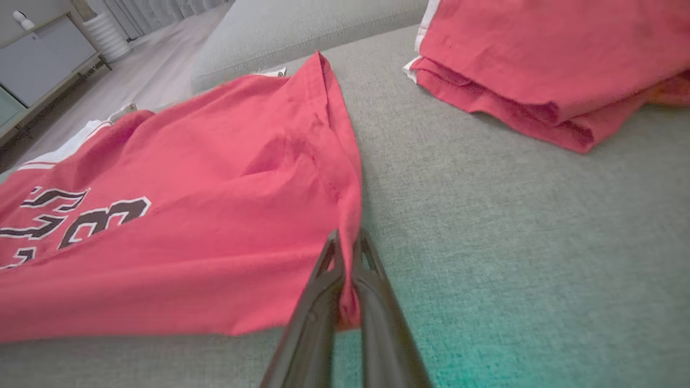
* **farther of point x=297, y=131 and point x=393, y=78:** point x=393, y=78
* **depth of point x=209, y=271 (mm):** 120
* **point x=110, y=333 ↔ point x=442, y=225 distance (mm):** 175
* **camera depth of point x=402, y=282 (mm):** 118
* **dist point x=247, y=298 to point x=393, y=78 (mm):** 193
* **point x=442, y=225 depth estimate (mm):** 128
